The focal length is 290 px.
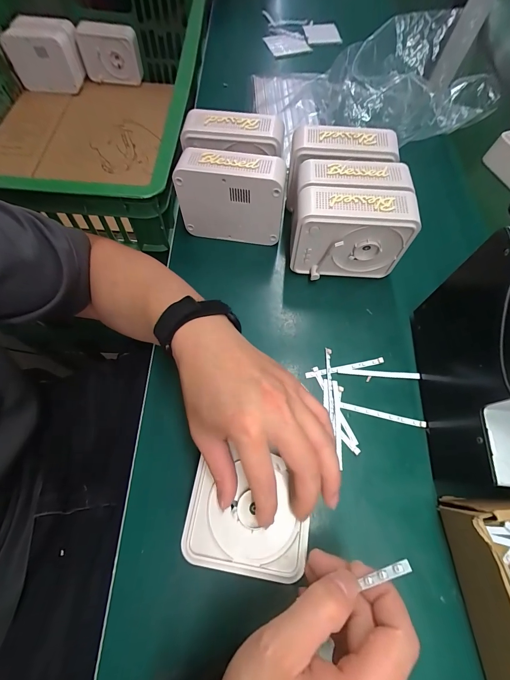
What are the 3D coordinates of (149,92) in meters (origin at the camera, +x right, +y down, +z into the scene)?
(-0.258, -0.608, 0.719)

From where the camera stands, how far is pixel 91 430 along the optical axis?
0.456 m

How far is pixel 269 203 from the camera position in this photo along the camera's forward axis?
337 millimetres

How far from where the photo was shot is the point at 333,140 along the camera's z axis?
0.340 m

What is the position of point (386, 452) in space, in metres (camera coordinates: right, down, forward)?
(0.132, 0.113, 0.294)

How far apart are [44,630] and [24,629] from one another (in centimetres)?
2.5

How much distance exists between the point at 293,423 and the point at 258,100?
60.1cm

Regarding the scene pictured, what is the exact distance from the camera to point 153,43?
74.1cm

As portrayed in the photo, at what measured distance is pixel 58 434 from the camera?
0.431 m

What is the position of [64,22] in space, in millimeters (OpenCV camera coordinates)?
(-412, -687, 634)

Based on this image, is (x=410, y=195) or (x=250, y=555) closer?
(x=250, y=555)

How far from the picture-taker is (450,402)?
30.9cm

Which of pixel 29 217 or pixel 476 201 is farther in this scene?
pixel 476 201

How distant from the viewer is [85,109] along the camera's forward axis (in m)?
0.680

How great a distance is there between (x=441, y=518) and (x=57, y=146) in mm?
890

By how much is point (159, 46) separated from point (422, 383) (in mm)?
1008

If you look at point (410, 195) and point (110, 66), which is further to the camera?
point (110, 66)

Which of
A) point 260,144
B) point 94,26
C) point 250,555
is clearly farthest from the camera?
point 94,26

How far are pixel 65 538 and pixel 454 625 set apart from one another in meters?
0.443

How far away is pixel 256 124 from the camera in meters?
0.347

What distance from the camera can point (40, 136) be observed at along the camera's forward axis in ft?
2.074

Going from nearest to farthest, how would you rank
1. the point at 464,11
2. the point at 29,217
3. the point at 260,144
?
the point at 29,217
the point at 260,144
the point at 464,11
